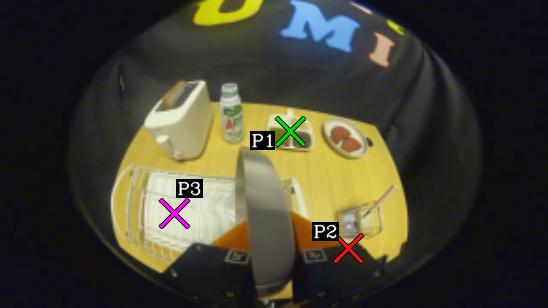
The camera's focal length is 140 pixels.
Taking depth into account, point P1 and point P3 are 43.5 cm apart.
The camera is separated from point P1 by 44.6 cm.
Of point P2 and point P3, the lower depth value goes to point P2.
